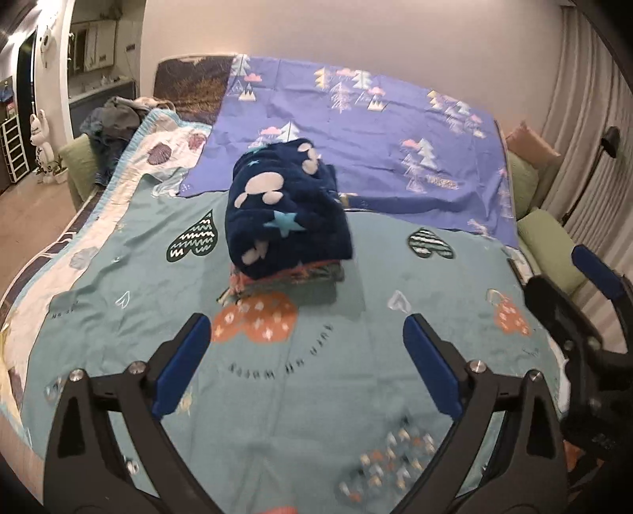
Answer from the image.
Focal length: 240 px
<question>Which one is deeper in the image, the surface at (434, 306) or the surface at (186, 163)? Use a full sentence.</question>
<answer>In this photo, of the surface at (186, 163) and the surface at (434, 306), the more distant one is the surface at (186, 163).</answer>
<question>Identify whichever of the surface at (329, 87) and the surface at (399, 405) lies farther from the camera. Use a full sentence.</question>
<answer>Of the surface at (329, 87) and the surface at (399, 405), the one with the larger depth is the surface at (329, 87).</answer>
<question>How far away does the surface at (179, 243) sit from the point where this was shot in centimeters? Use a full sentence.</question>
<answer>The distance between the lens and the surface at (179, 243) is 52.5 centimeters.</answer>
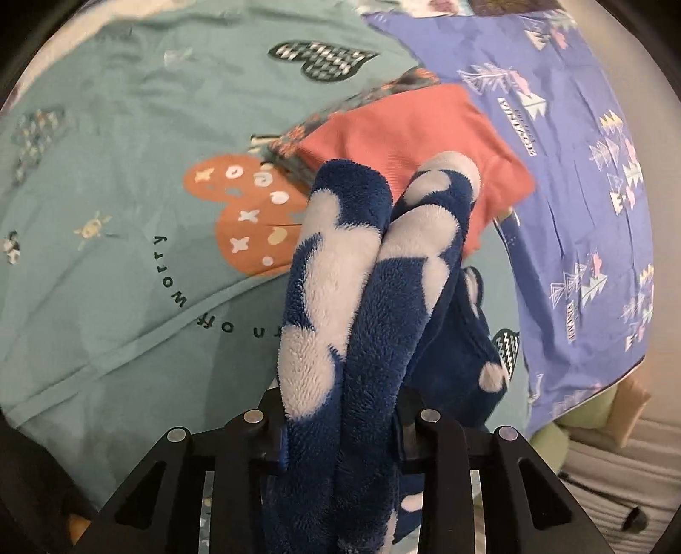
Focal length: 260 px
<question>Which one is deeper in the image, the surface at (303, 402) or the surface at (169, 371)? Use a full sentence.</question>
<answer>In this photo, of the surface at (169, 371) and the surface at (303, 402), the more distant one is the surface at (169, 371).</answer>
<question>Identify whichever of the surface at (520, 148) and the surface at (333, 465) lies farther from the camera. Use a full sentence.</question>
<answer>Of the surface at (520, 148) and the surface at (333, 465), the one with the larger depth is the surface at (520, 148).</answer>
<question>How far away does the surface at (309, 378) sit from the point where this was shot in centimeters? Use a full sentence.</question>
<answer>The distance between the lens and the surface at (309, 378) is 8.0 centimeters.</answer>
